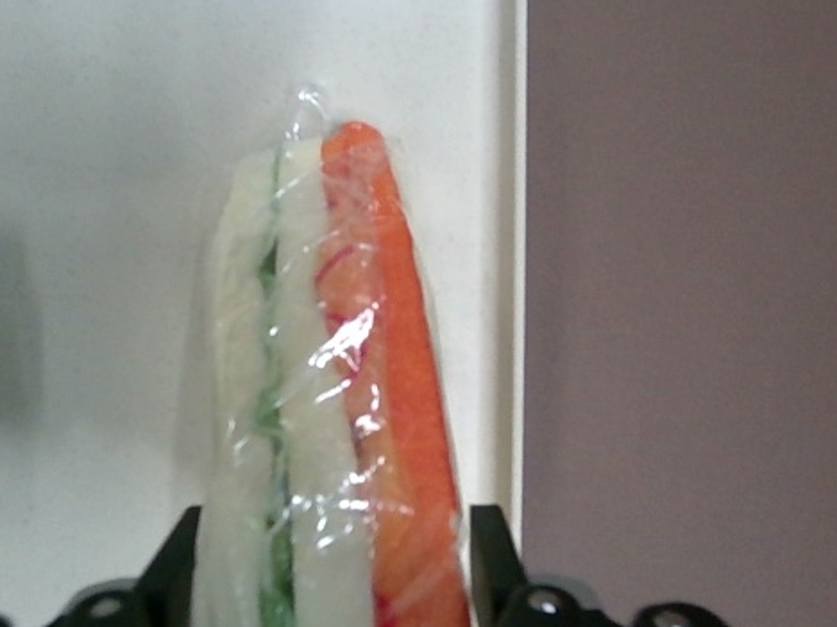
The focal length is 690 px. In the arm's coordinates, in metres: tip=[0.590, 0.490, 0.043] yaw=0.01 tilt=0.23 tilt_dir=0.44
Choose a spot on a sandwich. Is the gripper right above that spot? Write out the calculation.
Sandwich: at (331, 454)
Going straight down, the gripper lands at: (349, 530)
Error right in the image ≈ -0.006 m
Error up in the image ≈ 0.024 m
Image right, in the arm's axes = (cos(yaw), sin(yaw)) = (cos(0.01), sin(0.01)) = (1.000, 0.010)
Image up, in the arm's axes = (-sin(yaw), cos(yaw)) = (-0.010, 1.000)
Move = error right × image right + error up × image up = -0.006 × (1.000, 0.010) + 0.024 × (-0.010, 1.000) = (-0.006, 0.024) m
New position = tip + move = (0.590, 0.490) + (-0.006, 0.024) = (0.584, 0.514) m
Distance to move = √((-0.006)² + 0.024²) = 0.025 m
Lined up (within 0.02 m)? 0.025 ≥ 0.02, so no
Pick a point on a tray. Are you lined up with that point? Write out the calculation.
Tray: at (81, 133)
Going straight down, the gripper lands at: (349, 530)
Error right in the image ≈ -0.064 m
Error up in the image ≈ 0.098 m
Image right, in the arm's axes = (cos(yaw), sin(yaw)) = (cos(0.01), sin(0.01)) = (1.000, 0.010)
Image up, in the arm's axes = (-sin(yaw), cos(yaw)) = (-0.010, 1.000)
Move = error right × image right + error up × image up = -0.064 × (1.000, 0.010) + 0.098 × (-0.010, 1.000) = (-0.065, 0.097) m
New position = tip + move = (0.590, 0.490) + (-0.065, 0.097) = (0.525, 0.587) m
Distance to move = √((-0.065)² + 0.097²) = 0.117 m
Lined up (within 0.02 m)? 0.117 ≥ 0.02, so no
